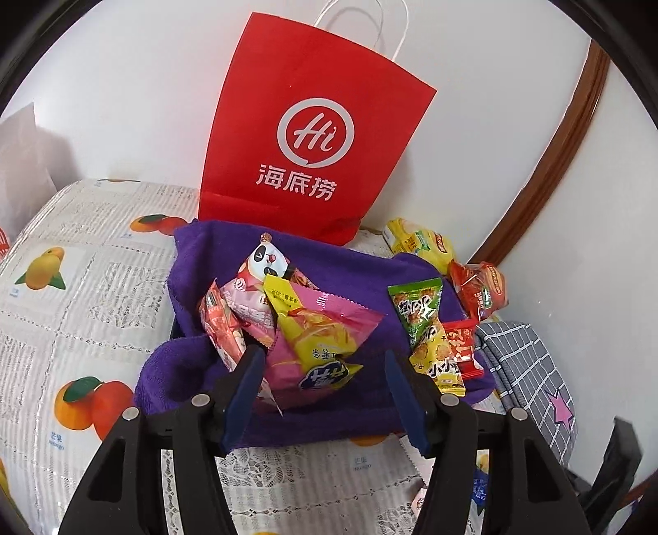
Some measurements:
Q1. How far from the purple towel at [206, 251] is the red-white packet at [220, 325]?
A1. Approximately 9 cm

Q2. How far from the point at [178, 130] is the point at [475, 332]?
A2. Approximately 55 cm

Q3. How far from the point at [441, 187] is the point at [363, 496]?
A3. Approximately 53 cm

